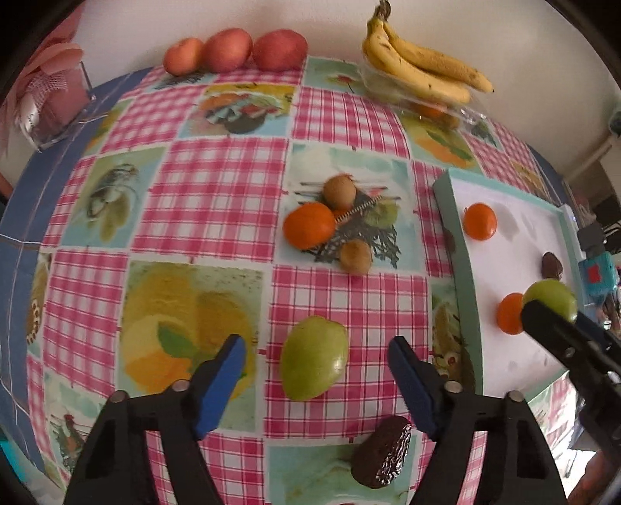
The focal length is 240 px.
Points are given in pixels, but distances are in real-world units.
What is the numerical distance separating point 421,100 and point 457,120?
6.6cm

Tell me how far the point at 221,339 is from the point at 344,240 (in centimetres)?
11.5

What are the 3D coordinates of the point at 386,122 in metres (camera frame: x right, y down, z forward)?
(0.084, -0.176, 0.229)

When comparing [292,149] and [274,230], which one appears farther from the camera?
[292,149]

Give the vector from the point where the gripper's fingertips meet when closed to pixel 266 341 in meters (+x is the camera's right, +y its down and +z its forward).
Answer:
(-0.032, 0.010, 0.021)

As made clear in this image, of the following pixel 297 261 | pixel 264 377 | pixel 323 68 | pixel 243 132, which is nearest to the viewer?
pixel 264 377

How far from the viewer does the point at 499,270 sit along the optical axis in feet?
0.626

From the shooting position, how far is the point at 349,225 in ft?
0.608

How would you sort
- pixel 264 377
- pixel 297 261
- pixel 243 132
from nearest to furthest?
pixel 264 377 → pixel 297 261 → pixel 243 132

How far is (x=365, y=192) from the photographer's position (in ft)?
0.644

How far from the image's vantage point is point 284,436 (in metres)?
0.133

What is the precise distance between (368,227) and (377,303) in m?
0.062

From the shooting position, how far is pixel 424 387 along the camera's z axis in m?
0.074

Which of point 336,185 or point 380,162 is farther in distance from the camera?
point 380,162

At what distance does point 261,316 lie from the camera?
156 mm

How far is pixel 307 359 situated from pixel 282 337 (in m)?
0.038

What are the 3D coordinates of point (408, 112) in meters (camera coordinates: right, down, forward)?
(0.126, -0.216, 0.249)

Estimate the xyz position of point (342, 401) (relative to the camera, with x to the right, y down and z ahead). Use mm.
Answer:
(19, 87, 146)

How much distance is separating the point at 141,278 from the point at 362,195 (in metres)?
0.194

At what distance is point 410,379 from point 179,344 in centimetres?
14.4

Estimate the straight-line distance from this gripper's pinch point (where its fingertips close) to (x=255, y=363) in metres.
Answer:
0.048

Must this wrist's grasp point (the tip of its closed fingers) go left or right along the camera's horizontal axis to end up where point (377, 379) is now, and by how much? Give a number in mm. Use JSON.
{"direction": "right", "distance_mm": 45}

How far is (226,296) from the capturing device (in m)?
0.156

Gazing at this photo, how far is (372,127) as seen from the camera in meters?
0.219

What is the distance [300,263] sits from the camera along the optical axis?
0.170 metres

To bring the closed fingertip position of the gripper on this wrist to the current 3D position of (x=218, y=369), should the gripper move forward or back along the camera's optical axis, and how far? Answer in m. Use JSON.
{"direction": "back", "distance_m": 0.053}

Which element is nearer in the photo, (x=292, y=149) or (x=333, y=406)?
(x=333, y=406)
